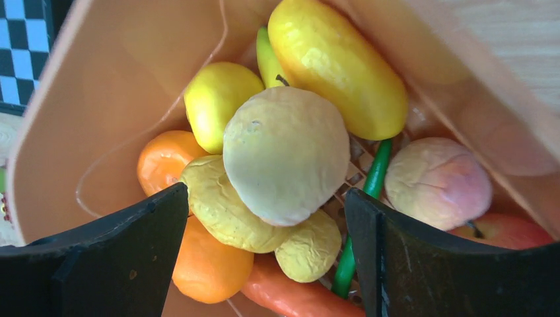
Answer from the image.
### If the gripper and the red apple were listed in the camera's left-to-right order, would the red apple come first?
no

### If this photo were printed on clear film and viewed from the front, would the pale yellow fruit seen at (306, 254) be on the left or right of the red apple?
left

